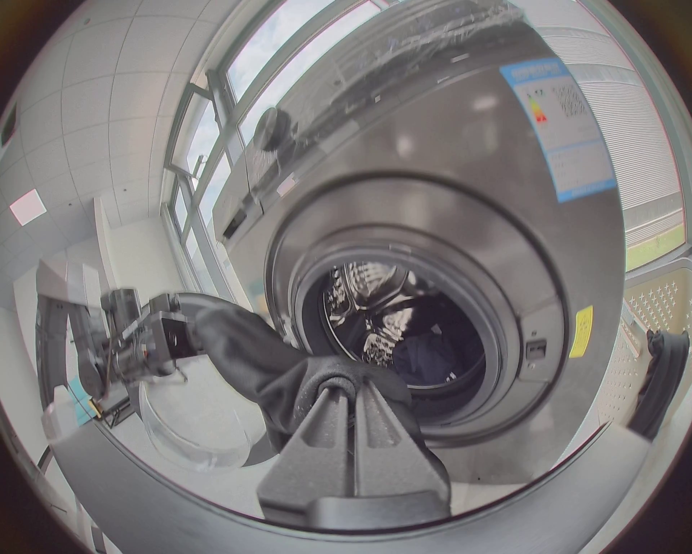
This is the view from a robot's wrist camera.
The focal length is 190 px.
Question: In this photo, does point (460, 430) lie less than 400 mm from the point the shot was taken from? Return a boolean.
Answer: True

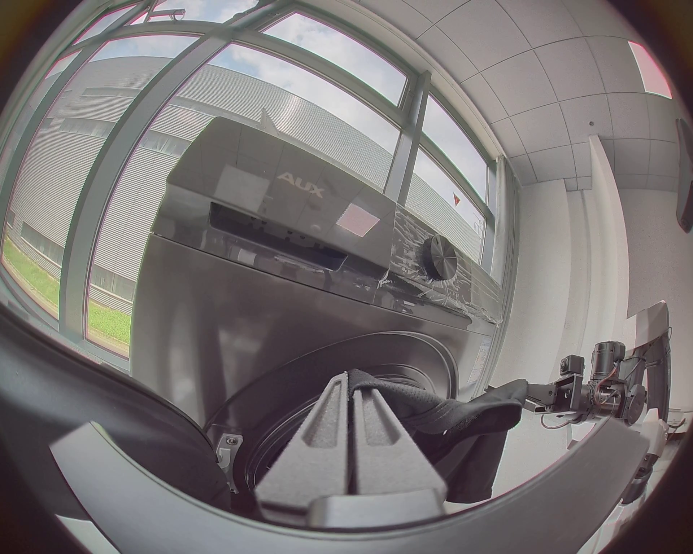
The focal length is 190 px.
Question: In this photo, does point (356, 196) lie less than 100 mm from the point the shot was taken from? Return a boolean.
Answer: False

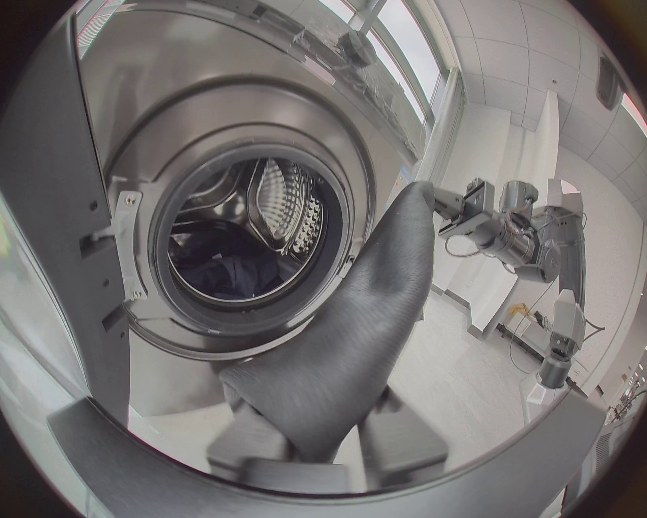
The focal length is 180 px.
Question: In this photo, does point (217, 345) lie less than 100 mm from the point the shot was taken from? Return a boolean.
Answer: False

